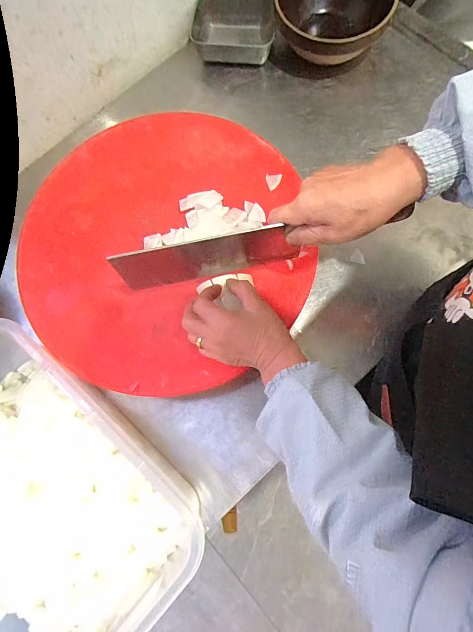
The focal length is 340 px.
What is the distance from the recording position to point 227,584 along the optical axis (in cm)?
104.4

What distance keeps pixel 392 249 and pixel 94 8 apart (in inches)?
21.15

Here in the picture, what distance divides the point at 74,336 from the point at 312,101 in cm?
52.0

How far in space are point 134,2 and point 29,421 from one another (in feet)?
2.001

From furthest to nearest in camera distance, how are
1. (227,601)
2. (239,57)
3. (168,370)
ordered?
1. (227,601)
2. (239,57)
3. (168,370)

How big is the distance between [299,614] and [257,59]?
56.26 inches

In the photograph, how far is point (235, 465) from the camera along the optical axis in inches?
17.11

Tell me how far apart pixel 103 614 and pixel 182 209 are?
19.01 inches

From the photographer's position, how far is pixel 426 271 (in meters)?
0.476

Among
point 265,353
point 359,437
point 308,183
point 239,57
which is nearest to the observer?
point 359,437

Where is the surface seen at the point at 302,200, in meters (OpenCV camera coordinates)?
(0.060, -0.106, 0.312)

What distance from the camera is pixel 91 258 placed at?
463mm

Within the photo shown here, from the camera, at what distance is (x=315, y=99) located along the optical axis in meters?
0.559

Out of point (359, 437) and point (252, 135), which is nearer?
point (359, 437)

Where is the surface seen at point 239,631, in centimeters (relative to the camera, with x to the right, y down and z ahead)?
(0.9, 95.1, 102.4)

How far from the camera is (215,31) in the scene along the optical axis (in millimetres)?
608

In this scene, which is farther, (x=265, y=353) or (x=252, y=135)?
(x=252, y=135)

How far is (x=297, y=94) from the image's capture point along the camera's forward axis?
0.563 metres

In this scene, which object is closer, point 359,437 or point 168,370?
point 359,437

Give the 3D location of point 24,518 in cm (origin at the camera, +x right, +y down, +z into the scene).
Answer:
(-22.5, 21.5, 35.9)

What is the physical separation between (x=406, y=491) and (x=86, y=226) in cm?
47.9

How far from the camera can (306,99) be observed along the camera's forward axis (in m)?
0.558

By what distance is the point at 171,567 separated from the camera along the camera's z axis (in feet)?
1.283
